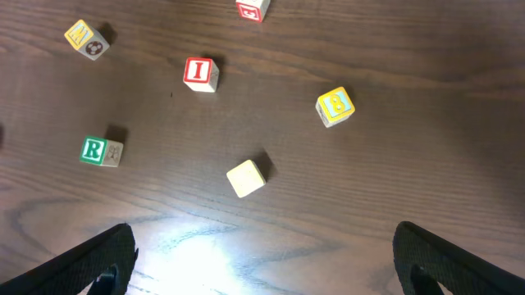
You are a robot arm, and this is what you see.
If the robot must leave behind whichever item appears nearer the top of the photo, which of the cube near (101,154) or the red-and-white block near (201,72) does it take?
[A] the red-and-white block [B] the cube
[B] the cube
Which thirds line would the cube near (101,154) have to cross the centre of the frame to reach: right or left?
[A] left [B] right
[B] right
